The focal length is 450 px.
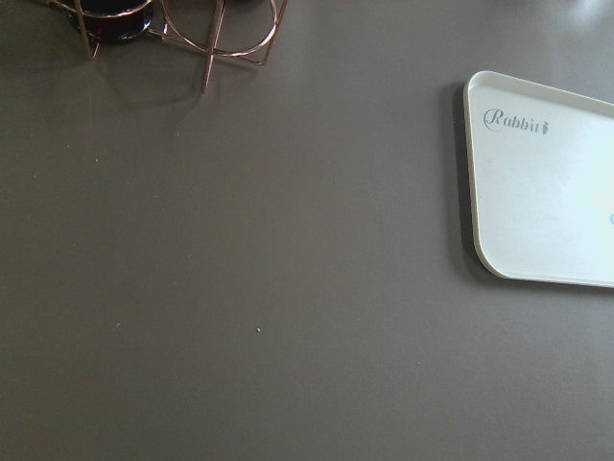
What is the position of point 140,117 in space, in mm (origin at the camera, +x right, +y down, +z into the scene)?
(-133, -92, 356)

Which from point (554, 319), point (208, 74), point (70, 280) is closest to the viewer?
point (70, 280)

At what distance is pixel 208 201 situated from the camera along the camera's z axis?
1.169 feet

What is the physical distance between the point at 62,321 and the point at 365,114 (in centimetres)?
30.6

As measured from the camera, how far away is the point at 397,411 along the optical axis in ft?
1.187

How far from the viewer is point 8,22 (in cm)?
34.1

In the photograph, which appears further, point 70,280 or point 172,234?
point 172,234

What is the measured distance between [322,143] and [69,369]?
265 mm

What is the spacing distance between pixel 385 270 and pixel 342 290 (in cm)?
4.5

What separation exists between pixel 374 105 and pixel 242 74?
0.129m

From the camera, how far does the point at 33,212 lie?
314mm

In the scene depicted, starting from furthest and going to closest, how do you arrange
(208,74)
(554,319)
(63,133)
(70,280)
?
(554,319)
(208,74)
(63,133)
(70,280)

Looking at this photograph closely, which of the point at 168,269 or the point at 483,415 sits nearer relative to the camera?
the point at 168,269

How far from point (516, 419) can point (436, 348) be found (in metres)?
0.099

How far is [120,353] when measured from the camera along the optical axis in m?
0.310

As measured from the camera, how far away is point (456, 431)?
374mm

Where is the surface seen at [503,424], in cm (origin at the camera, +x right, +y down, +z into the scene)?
(17.1, 16.8, 38.9)

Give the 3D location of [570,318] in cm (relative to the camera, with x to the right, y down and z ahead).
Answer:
(26.1, 8.4, 44.2)

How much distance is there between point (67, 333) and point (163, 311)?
6.3cm

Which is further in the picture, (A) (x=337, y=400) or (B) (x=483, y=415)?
(B) (x=483, y=415)

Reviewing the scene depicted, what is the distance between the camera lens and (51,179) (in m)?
0.323

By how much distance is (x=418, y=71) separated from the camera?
0.460 m

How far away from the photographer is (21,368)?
289 millimetres
